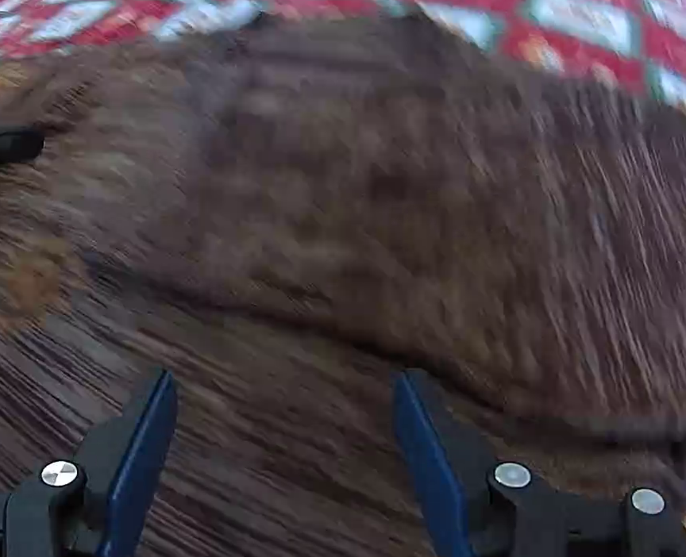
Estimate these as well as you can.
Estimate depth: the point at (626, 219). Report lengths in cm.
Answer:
15.3
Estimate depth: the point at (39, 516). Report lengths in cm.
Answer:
5.7
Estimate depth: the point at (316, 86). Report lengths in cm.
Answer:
22.2
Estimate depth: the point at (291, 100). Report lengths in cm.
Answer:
21.2
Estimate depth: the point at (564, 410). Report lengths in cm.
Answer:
11.8
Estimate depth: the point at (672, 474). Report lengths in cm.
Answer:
10.1
